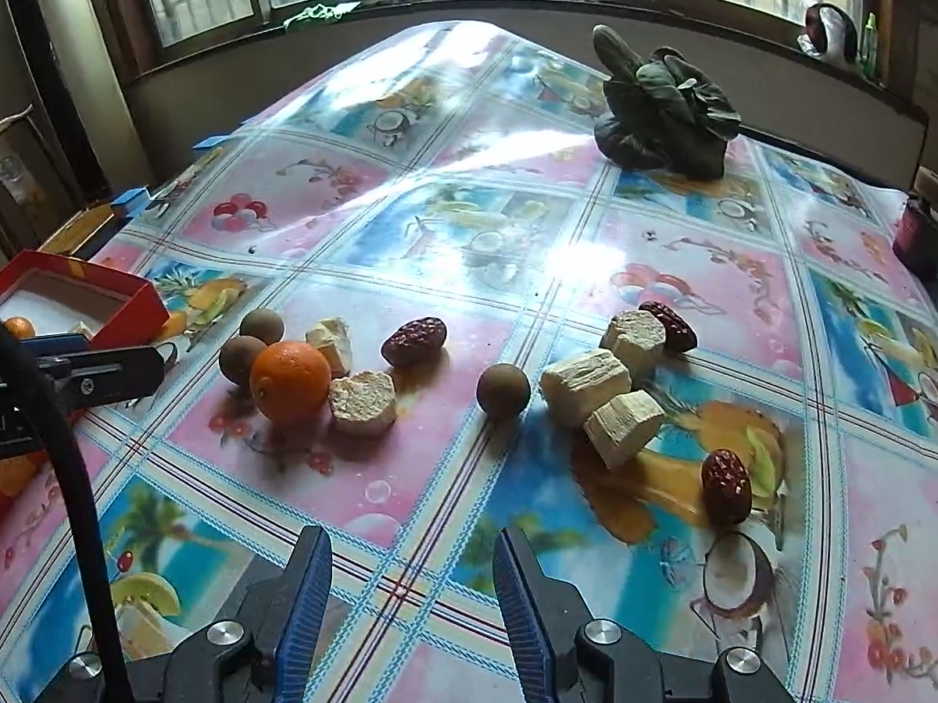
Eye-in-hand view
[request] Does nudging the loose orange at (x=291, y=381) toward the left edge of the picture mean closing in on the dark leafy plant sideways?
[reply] no
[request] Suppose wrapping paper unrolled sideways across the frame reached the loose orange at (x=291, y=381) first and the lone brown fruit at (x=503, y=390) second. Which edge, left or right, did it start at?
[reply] left
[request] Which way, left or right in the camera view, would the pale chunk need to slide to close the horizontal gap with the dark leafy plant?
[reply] right
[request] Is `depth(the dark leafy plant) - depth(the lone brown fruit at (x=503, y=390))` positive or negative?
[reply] positive
